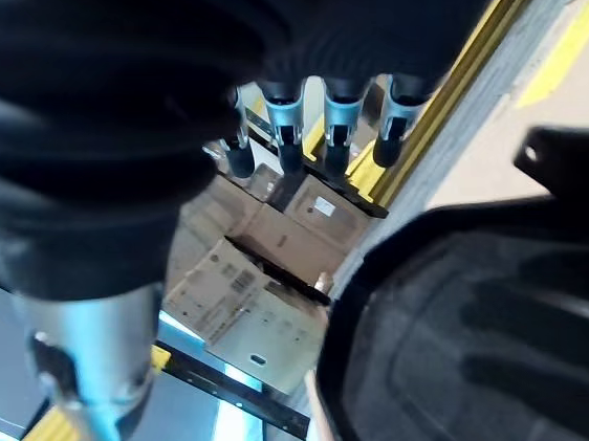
> Relative to the camera, is the point at (325, 46) nearer than the point at (482, 380)? (yes/no)
Yes.
> I need to know if the point at (436, 426) is closer than 10 cm to the camera. (yes/no)
No.
> depth from camera for the point at (85, 417)
(Unit: centimeters)
9.2
